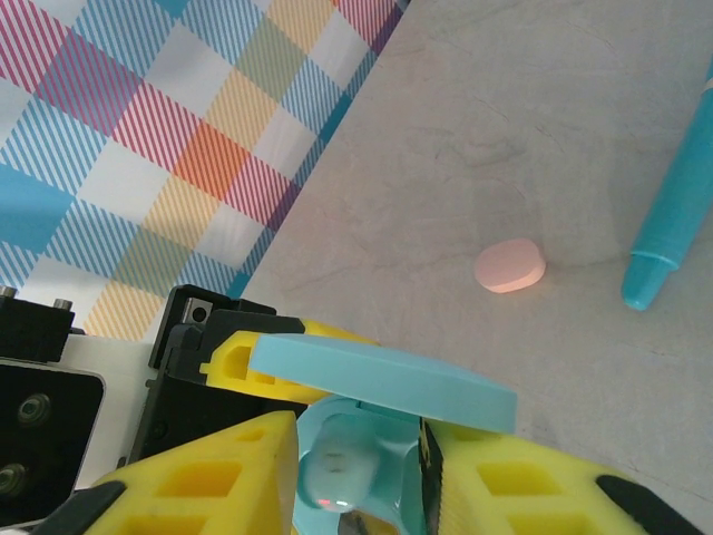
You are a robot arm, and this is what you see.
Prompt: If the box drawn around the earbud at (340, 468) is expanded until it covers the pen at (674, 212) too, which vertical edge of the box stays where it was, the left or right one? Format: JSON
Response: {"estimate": "left"}

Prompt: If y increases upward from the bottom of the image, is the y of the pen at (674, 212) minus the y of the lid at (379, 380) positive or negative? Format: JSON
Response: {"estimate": "positive"}

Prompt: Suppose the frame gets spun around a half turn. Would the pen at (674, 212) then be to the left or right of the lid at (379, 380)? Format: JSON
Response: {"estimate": "left"}

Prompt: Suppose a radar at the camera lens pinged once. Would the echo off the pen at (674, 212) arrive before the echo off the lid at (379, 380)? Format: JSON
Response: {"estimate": "no"}

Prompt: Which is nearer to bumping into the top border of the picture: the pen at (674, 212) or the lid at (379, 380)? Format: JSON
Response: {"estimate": "the pen"}

